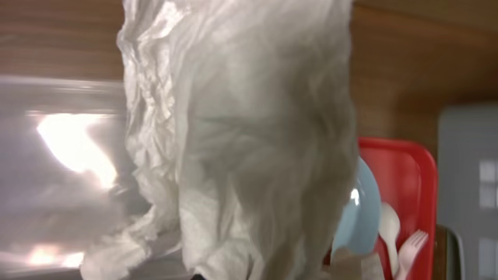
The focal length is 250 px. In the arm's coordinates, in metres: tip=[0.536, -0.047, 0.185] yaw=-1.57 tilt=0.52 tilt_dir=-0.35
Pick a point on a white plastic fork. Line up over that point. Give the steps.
White plastic fork: at (412, 246)
Going straight down, the gripper lands at: (237, 213)
Gap right in the picture ≈ 0.253 m
Gap up in the picture ≈ -0.095 m
Picture right, in the arm's axes = (cos(yaw), sin(yaw)) = (cos(-1.57), sin(-1.57)) = (0.001, -1.000)
Picture up, in the arm's axes = (-sin(yaw), cos(yaw)) = (1.000, 0.001)
Move = gap right × picture right + gap up × picture up = 0.253 × (0.001, -1.000) + (-0.095) × (1.000, 0.001) = (-0.095, -0.253) m
Target = tip + move = (0.536, -0.047) + (-0.095, -0.253) = (0.441, -0.300) m
Length of the move = √((-0.095)² + (-0.253)²) = 0.270 m
Lined up before the move (within 0.02 m)? 0.270 ≥ 0.02, so no
